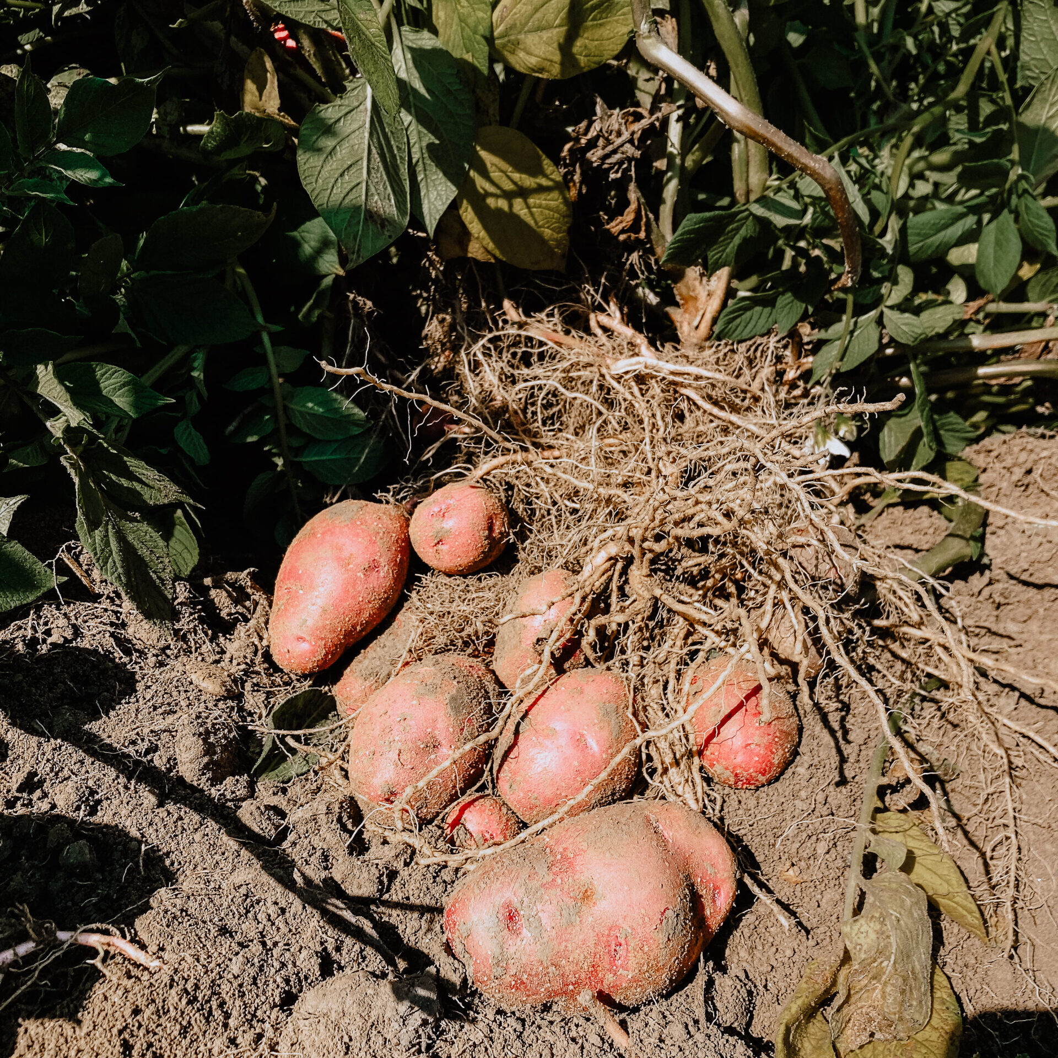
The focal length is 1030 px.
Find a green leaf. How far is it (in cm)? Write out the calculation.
Position in the image: (434, 120)
Edges: (423, 30), (432, 235)
Apparent size = sqrt((432 - 423)**2 + (235 - 30)**2) = 205 px
True size ~ 9.3 cm
Depth = focal length * true size / apparent size = 1030 * 9.3 / 205 = 46.7 cm
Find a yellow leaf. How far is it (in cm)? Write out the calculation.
Position in the image: (516, 201)
Edges: (484, 128), (546, 268)
Apparent size = sqrt((546 - 484)**2 + (268 - 128)**2) = 153 px
True size ~ 7.4 cm
Depth = focal length * true size / apparent size = 1030 * 7.4 / 153 = 49.8 cm
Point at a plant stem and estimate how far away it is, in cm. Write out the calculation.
Position in the image: (275, 383)
Edges: (237, 263), (301, 518)
Apparent size = sqrt((301 - 237)**2 + (518 - 263)**2) = 263 px
True size ~ 13.0 cm
Depth = focal length * true size / apparent size = 1030 * 13.0 / 263 = 50.9 cm
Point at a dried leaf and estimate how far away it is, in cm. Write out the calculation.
Position in the image: (933, 871)
Edges: (885, 811), (987, 939)
Apparent size = sqrt((987 - 885)**2 + (939 - 811)**2) = 164 px
True size ~ 7.5 cm
Depth = focal length * true size / apparent size = 1030 * 7.5 / 164 = 47.1 cm
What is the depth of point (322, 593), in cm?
50.2
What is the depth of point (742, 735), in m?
0.472
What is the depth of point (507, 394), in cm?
54.5
